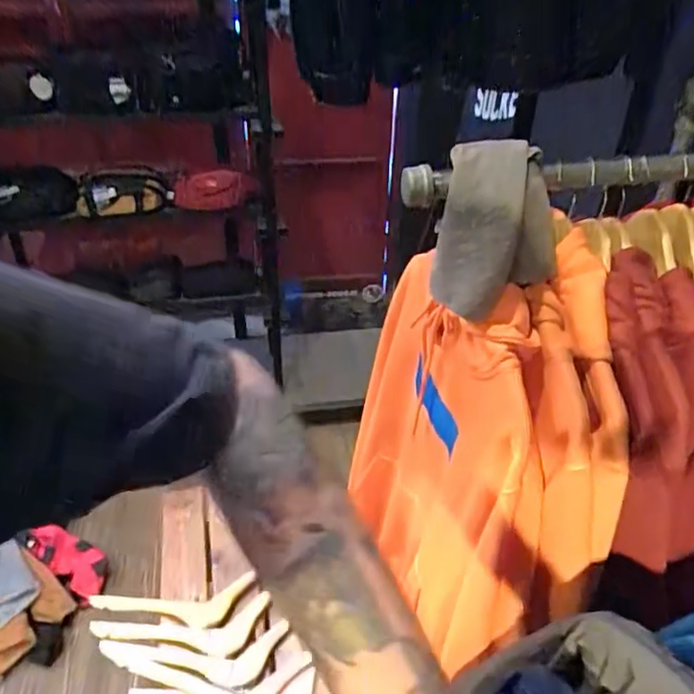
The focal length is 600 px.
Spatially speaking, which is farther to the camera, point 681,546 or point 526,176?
point 681,546

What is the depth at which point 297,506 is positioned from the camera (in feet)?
0.963

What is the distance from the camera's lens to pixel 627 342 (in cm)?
65.9

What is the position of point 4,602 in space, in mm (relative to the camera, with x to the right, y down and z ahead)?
(-855, 638, 1501)

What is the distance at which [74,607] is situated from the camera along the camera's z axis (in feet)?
5.060

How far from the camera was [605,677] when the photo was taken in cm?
42.4

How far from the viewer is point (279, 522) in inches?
11.43

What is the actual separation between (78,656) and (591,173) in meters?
1.564

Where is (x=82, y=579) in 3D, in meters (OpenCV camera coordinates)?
(-0.718, 0.633, 1.632)

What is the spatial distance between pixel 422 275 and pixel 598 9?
38.5 centimetres

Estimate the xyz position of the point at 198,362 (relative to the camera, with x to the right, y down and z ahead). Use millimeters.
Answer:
(-77, 8, 311)

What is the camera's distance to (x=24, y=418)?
0.867ft

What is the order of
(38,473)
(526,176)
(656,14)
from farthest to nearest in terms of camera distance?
(656,14), (526,176), (38,473)

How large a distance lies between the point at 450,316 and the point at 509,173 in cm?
19.5

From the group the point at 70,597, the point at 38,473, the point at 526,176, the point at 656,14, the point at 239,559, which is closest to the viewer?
the point at 38,473

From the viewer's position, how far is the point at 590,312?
25.87 inches

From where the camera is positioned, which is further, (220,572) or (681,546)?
(220,572)

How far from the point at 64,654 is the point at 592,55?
65.82 inches

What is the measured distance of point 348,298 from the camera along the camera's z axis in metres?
2.479

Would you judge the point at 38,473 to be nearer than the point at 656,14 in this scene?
Yes

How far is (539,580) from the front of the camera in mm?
674

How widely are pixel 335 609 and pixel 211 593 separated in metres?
0.948

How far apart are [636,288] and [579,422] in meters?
0.175
